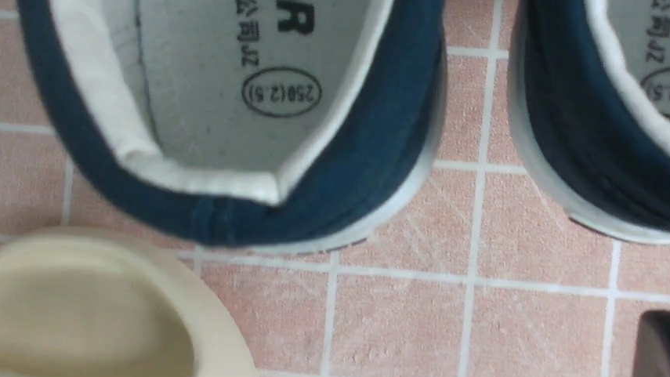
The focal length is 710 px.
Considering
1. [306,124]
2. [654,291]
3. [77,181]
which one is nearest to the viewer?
[306,124]

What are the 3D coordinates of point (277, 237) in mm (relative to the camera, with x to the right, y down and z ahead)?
(-8, 7, 100)

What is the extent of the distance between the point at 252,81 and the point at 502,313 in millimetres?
130

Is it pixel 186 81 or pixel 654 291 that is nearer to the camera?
pixel 186 81

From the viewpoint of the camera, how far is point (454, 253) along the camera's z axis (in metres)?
0.240

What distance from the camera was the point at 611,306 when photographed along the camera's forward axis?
0.232 meters

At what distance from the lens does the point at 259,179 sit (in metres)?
0.097

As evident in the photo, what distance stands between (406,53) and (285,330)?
0.163 metres

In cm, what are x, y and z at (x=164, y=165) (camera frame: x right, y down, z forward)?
(-2.3, -0.3, 10.1)

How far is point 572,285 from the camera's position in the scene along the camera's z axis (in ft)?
0.767

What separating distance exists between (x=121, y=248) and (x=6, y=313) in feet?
0.148

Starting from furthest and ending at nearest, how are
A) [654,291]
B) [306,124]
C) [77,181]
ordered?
[77,181]
[654,291]
[306,124]

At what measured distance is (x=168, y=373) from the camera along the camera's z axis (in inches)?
9.06

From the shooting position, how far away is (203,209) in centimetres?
9.7

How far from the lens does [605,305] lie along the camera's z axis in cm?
23.2

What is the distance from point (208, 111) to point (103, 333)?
0.403ft

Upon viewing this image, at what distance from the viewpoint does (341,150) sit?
10.0 centimetres

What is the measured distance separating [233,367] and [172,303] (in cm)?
2.8

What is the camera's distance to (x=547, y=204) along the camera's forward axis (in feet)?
0.772

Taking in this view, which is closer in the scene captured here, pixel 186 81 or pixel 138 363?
pixel 186 81

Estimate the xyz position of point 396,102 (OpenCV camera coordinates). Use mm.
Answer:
(9, -13, 104)

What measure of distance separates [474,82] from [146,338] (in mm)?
139

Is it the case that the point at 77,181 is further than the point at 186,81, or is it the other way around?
the point at 77,181
